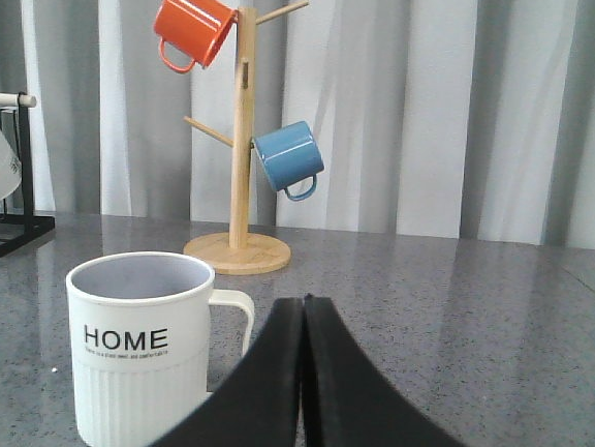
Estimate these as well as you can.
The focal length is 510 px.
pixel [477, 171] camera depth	30.2 inches
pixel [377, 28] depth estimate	27.7 inches
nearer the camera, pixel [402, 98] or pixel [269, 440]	pixel [269, 440]
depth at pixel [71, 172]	31.5 inches
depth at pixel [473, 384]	15.4 inches
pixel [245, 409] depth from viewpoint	2.8 inches
